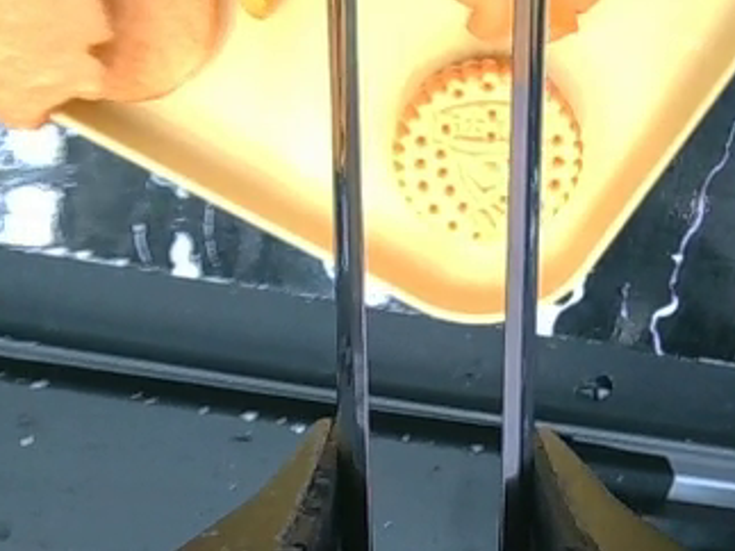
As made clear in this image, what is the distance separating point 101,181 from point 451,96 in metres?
0.098

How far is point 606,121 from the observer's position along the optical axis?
23.2 centimetres

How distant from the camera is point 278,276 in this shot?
259 millimetres

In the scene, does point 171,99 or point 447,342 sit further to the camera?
point 447,342

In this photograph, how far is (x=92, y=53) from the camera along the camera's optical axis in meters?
0.213

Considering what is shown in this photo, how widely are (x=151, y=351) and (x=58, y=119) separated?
0.279ft

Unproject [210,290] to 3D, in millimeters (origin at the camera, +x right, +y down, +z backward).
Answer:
(-46, 5, -270)

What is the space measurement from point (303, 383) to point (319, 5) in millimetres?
117

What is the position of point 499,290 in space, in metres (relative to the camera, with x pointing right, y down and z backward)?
(0.038, 0.004, -0.252)

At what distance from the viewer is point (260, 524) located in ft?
0.330

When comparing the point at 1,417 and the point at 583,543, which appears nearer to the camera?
the point at 583,543

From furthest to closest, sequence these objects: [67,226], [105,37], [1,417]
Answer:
[1,417] > [67,226] > [105,37]

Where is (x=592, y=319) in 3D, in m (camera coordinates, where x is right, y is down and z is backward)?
(0.068, 0.013, -0.263)

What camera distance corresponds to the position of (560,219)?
0.239 m

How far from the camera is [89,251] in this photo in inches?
10.15

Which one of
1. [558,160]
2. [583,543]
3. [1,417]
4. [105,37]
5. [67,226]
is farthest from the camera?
[1,417]

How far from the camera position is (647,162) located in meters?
0.231

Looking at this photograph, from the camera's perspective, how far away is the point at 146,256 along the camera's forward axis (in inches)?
10.17

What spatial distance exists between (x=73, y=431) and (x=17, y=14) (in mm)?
130

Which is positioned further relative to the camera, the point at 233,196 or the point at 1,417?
the point at 1,417

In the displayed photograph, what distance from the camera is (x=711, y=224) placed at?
24.9cm

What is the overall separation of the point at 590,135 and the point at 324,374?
0.363 feet

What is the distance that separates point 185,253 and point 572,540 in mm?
184
